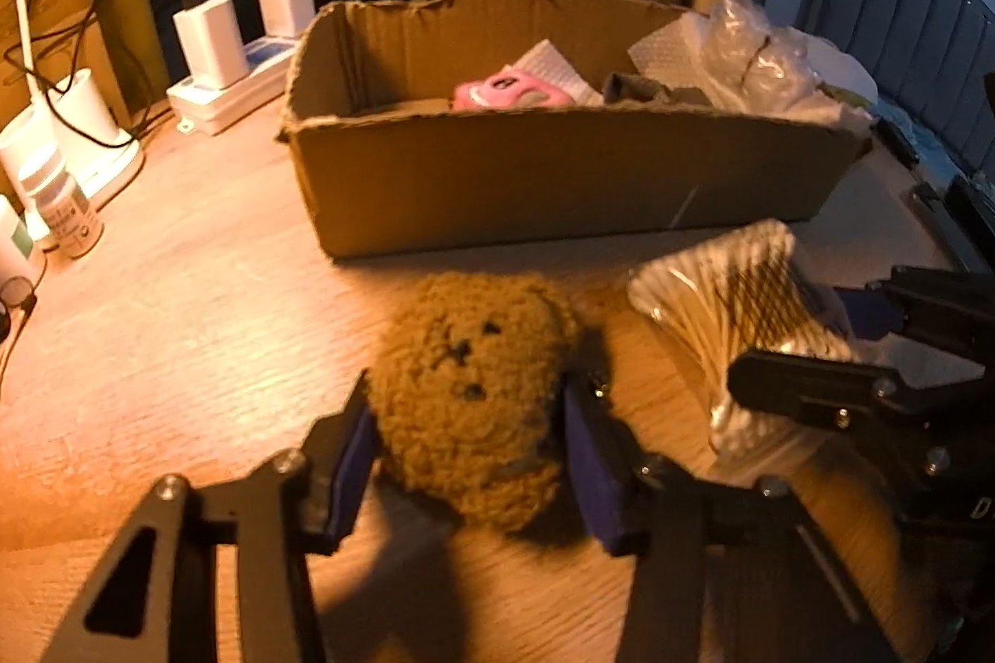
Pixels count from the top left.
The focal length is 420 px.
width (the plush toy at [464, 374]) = 4.8 centimetres.
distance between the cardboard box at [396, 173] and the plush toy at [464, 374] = 6.3 centimetres.
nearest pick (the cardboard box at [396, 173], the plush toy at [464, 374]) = The plush toy.
